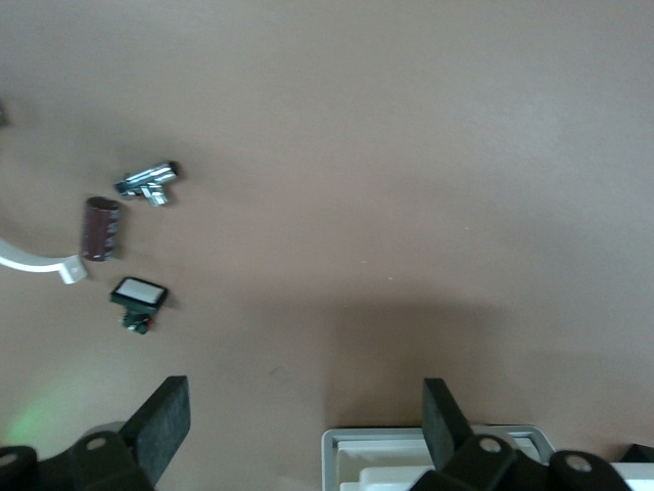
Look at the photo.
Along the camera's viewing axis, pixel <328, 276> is 0.43 metres out.
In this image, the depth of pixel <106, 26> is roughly 0.34 metres.
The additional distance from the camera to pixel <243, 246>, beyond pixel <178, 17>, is 0.08 metres.
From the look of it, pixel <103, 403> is 0.51 metres from the camera.
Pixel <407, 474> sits 0.44 metres from the camera.
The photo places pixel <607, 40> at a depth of 0.34 metres.
